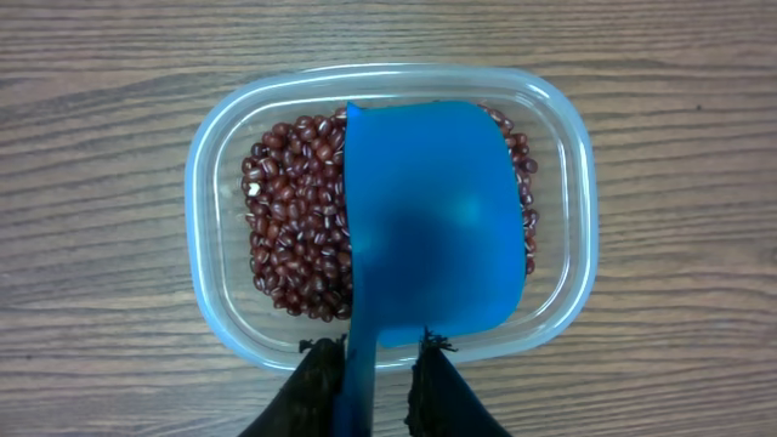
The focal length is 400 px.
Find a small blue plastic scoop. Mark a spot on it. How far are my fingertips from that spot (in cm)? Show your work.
Where the fingertips would meet: pixel (384, 361), depth ≈ 9.5 cm
Small blue plastic scoop: pixel (432, 202), depth ≈ 10.6 cm
Forward = object depth − fingertip depth = 10.6 − 9.5 = 1.1 cm
Right of the fingertips ≈ 1.3 cm
Down from the fingertips ≈ -3.9 cm
Straight-line distance = √(forward² + right² + down²) = √(1.1² + 1.3² + (-3.9)²) = 4.3 cm
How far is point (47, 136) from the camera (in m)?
0.21
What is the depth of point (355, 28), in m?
0.22
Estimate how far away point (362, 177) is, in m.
0.11
